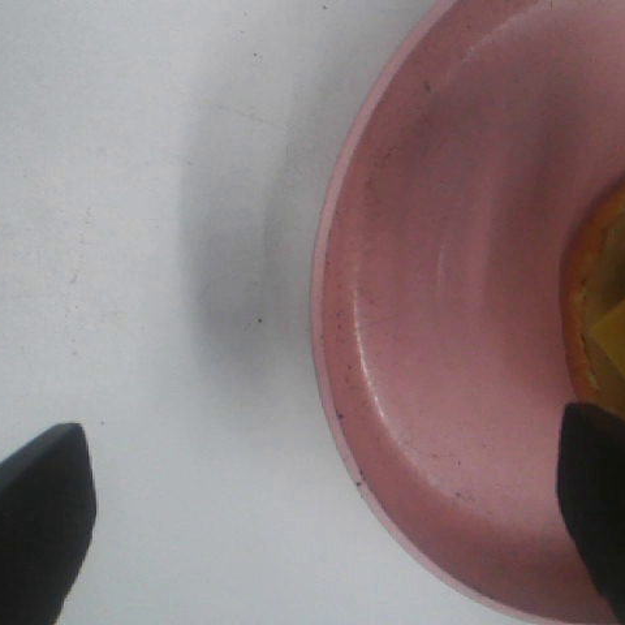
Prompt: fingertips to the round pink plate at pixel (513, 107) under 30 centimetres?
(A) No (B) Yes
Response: (B)

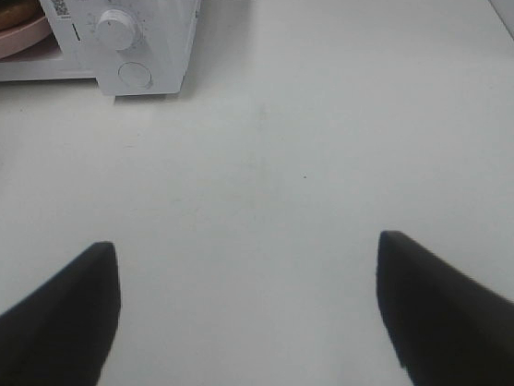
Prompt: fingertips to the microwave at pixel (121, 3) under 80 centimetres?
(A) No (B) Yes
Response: (B)

